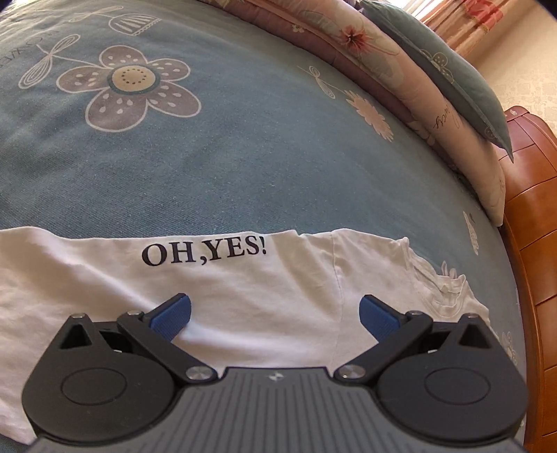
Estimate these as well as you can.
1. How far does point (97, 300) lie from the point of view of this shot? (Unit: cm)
The camera is 11.7 cm from point (97, 300).
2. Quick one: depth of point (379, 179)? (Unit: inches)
It's roughly 14.1 in from the lens.
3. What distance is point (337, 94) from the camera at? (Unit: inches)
Depth: 17.8 in.
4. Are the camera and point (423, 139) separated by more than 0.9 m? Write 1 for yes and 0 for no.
0
